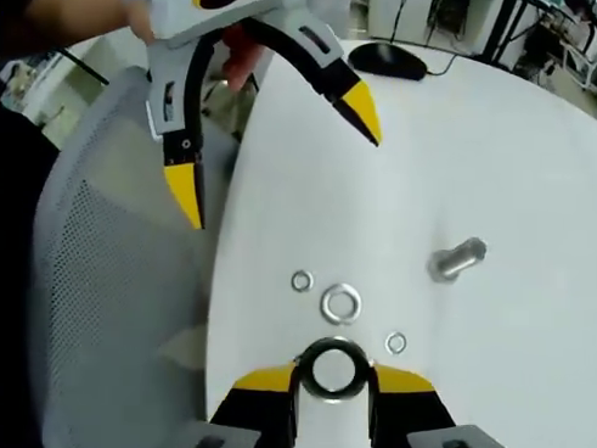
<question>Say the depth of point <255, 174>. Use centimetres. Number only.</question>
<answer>27.4</answer>
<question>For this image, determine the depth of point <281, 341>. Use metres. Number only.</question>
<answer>0.209</answer>
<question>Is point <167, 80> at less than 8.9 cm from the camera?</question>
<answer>nope</answer>
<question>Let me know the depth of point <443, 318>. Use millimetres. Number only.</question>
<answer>192</answer>
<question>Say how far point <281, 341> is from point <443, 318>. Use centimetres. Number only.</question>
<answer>14.7</answer>
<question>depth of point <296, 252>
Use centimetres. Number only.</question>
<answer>23.6</answer>
